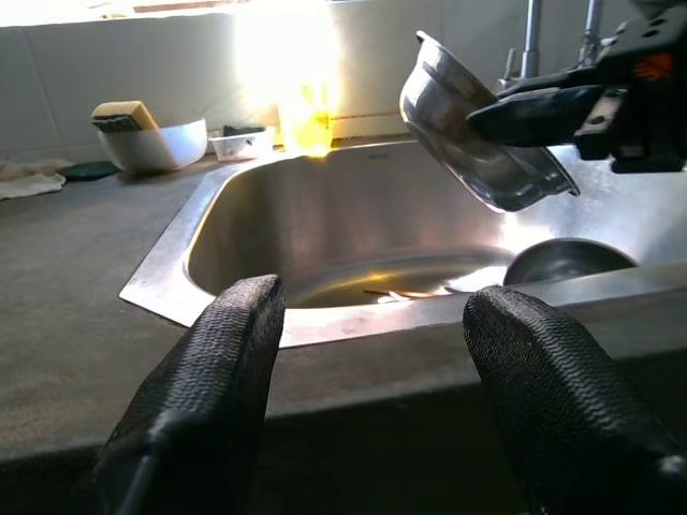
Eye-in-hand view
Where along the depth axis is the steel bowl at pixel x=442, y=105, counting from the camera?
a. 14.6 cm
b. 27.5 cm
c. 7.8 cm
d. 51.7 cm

b.

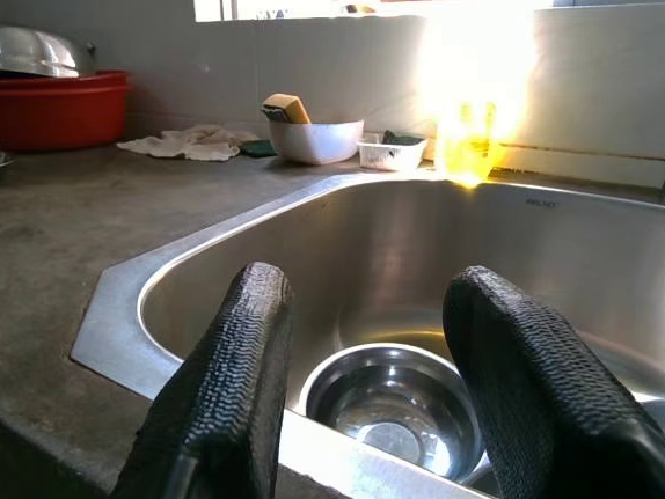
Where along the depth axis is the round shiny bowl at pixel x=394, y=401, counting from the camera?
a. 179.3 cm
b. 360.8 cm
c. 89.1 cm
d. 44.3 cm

d.

